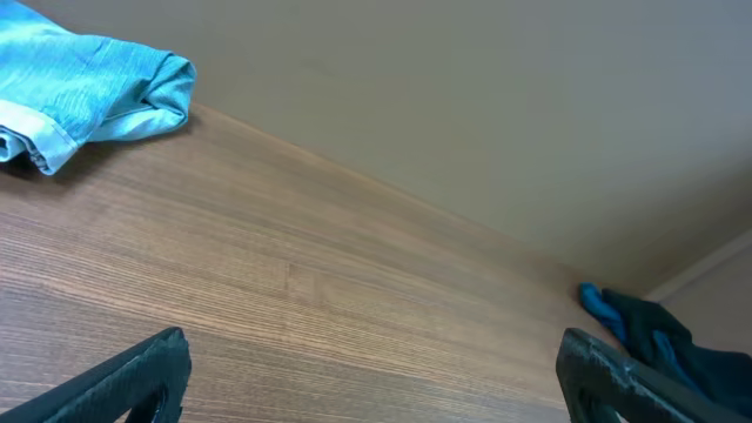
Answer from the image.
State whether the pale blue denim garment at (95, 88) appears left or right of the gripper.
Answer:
To line up with the pale blue denim garment at (95, 88), the gripper must shift left.
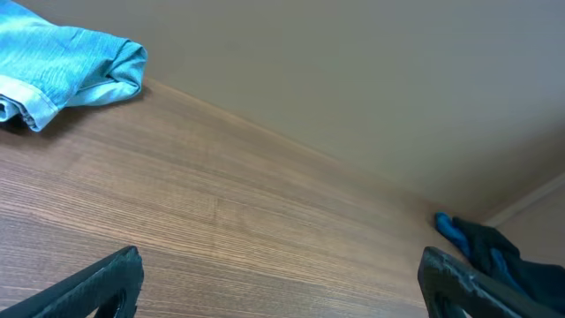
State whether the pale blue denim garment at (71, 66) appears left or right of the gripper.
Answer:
To line up with the pale blue denim garment at (71, 66), the gripper must shift left.
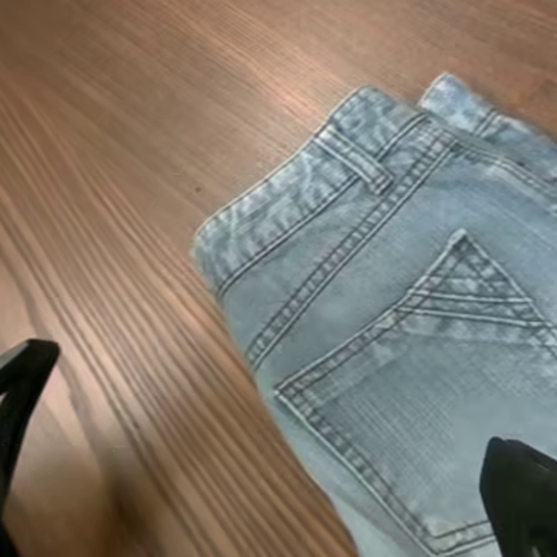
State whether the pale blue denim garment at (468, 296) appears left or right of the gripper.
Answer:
To line up with the pale blue denim garment at (468, 296), the gripper must shift right.
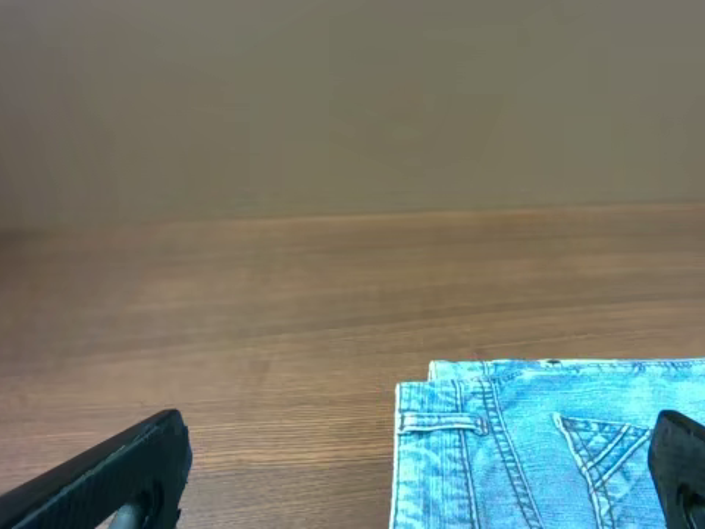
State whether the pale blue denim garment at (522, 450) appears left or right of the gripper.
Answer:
To line up with the pale blue denim garment at (522, 450), the gripper must shift right.
